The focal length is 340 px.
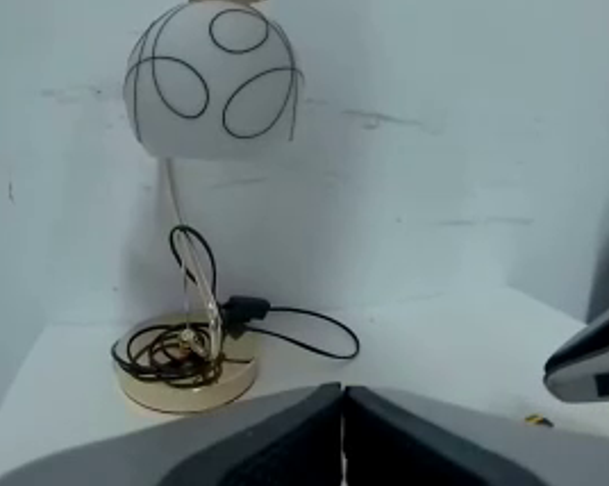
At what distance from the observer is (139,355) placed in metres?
0.324

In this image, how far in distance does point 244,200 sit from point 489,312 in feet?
1.447

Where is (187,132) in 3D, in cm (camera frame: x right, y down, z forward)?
(-7.2, -6.6, 20.0)

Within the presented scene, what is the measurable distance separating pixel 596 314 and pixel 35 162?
54.50 inches

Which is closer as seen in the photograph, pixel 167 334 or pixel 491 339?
pixel 167 334

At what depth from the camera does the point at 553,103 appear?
0.564m

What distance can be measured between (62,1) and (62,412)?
1.406ft

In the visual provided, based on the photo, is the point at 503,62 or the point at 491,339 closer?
the point at 491,339

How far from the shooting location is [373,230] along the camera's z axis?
50.3 cm

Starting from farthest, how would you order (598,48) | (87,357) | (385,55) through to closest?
1. (598,48)
2. (385,55)
3. (87,357)

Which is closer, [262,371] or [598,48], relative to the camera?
[262,371]

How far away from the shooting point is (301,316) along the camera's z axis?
48.3 centimetres

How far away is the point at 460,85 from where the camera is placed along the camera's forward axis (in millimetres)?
484

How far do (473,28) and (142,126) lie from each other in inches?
21.19

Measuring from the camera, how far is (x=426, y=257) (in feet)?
1.807

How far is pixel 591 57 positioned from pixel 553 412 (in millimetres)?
794

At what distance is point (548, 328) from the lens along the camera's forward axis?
0.483 meters

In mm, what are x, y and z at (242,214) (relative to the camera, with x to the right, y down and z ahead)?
(-80, -36, 438)

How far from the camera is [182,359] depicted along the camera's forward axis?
330 mm

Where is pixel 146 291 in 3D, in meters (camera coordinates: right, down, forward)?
(-0.202, 0.064, 0.426)

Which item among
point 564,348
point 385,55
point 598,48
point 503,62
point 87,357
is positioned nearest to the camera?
point 564,348

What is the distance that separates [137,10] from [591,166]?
967 mm

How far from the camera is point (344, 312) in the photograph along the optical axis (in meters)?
0.513
